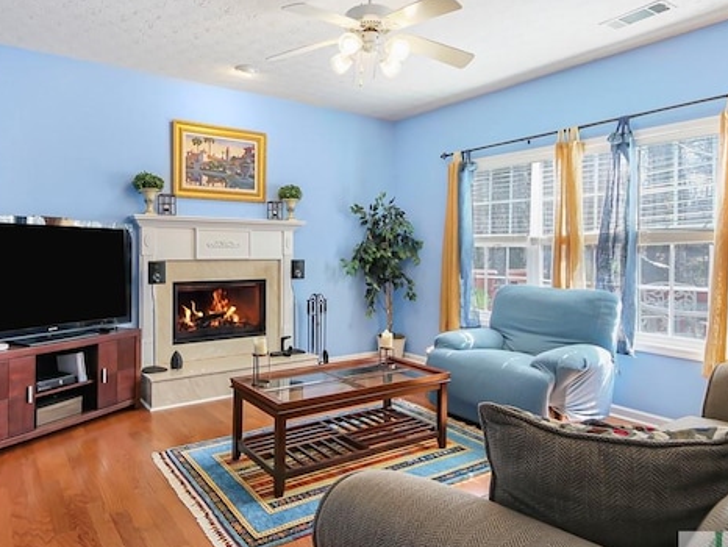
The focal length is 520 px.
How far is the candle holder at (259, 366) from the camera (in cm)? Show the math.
Opposite edges: (261, 353), (261, 387)
Actual span: about 19.9 cm
Span in pixels = 387 - 353 = 34 px
Distance from the camera = focal length * actual span / span in pixels = 520 * 19.9 / 34 = 304.4 cm
